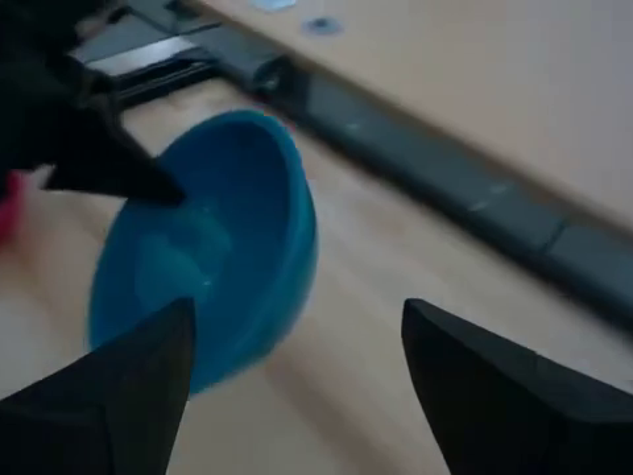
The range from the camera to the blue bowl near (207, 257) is 10.1 in.
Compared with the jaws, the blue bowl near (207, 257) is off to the left.
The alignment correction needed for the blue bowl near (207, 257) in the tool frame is 1.5 in to the left and 1.8 in down.
